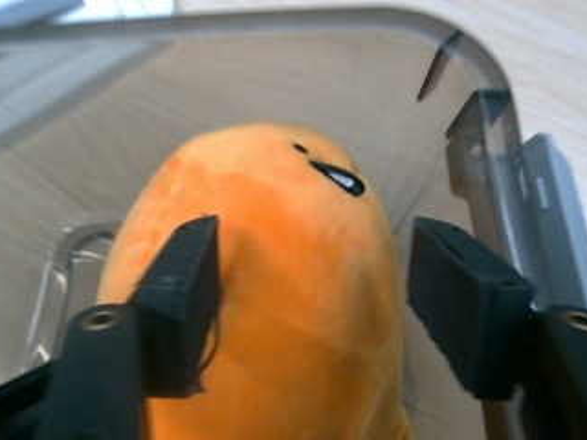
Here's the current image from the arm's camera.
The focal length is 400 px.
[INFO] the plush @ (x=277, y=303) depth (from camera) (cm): 10
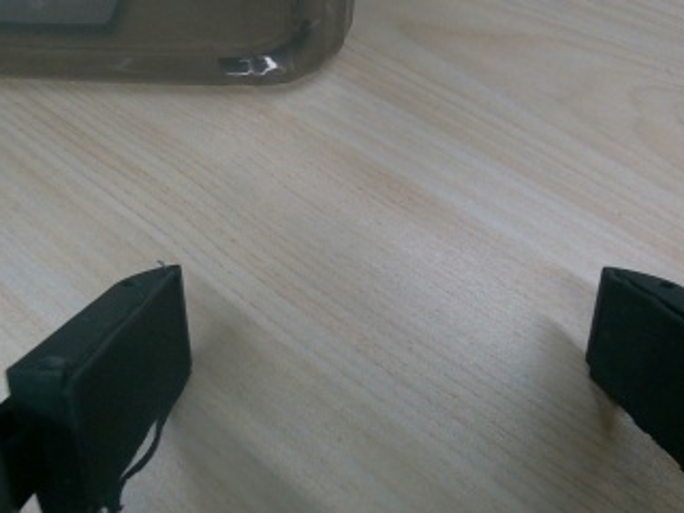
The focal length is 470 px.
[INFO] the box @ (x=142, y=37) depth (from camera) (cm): 15
